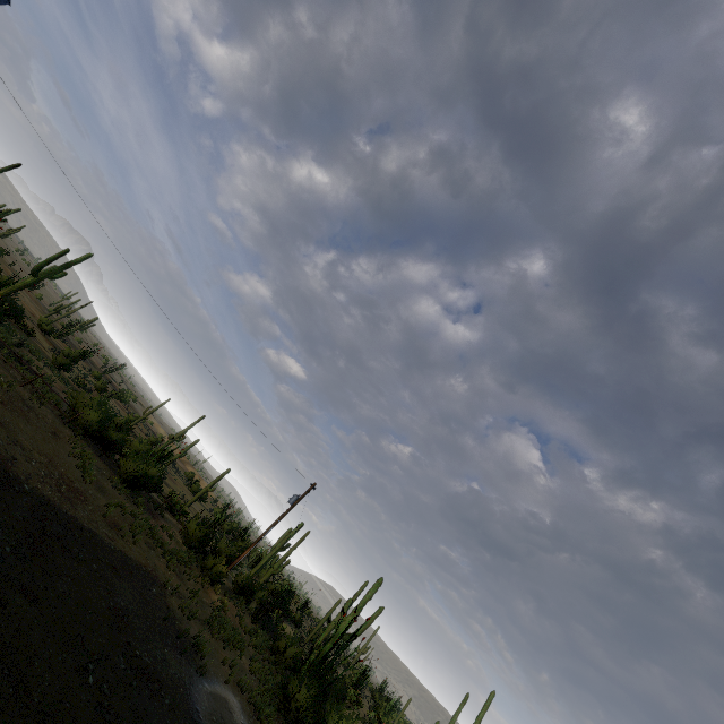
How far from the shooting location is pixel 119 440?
68.2ft

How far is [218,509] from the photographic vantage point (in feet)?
235

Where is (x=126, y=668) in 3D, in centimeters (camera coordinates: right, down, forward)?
(-526, 683, 808)

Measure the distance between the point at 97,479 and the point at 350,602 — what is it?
16.8 meters

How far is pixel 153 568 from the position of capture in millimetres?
14789

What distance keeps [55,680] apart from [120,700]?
182 centimetres

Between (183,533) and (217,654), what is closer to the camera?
(217,654)

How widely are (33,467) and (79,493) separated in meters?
2.64

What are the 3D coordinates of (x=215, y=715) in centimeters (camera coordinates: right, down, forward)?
(-422, 1019, 1043)

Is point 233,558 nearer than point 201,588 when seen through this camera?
No

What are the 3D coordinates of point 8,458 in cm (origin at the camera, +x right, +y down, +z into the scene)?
(-995, 272, 1019)

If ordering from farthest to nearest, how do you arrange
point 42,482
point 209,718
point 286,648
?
point 286,648, point 42,482, point 209,718

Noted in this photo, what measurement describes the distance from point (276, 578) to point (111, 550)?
77792 millimetres

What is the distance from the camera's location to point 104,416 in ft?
62.1

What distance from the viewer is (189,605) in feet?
47.5

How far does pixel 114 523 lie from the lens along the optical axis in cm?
1462

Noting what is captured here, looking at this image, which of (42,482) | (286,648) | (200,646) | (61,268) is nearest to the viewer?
(42,482)

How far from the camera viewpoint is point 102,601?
9.20 m

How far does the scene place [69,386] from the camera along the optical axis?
34.2 m

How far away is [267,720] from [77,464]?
12.4 m

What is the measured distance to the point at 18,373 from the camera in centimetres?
1714

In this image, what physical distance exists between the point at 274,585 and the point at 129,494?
116 feet

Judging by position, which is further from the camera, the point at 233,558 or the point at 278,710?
the point at 233,558
